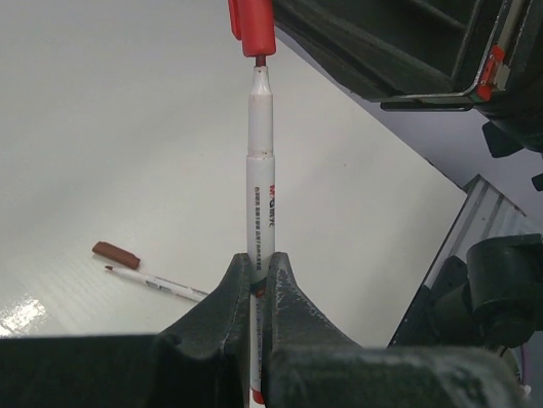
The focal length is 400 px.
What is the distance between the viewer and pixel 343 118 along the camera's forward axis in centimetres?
61.4

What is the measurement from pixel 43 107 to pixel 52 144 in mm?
53

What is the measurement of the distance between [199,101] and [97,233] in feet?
0.751

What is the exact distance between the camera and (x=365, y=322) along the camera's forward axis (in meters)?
0.428

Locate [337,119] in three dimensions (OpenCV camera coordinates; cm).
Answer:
(10.1, -12.9, 60.7)

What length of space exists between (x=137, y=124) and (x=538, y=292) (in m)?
0.440

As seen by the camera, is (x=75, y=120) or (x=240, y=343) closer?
(x=240, y=343)

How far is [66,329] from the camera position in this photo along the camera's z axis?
0.329 m

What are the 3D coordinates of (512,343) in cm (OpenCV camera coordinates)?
(22.1, 12.8, 35.7)

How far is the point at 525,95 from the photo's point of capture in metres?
0.183

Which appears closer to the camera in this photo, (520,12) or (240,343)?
(240,343)

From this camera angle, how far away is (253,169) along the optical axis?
136mm

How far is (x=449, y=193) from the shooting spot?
0.602 meters

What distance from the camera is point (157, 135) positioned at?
0.471 metres

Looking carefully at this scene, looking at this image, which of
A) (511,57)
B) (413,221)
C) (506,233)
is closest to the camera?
(511,57)

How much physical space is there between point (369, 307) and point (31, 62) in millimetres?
480

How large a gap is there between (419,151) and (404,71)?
1.913 ft

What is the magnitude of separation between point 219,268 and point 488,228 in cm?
41.5

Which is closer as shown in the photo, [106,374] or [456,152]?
[106,374]

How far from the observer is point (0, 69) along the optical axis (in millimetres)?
448

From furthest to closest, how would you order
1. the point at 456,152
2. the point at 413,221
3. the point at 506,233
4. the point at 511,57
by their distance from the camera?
the point at 456,152 → the point at 506,233 → the point at 413,221 → the point at 511,57

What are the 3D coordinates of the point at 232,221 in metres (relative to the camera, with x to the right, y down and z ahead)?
(-0.043, 0.019, 0.441)

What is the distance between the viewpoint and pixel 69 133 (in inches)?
17.01
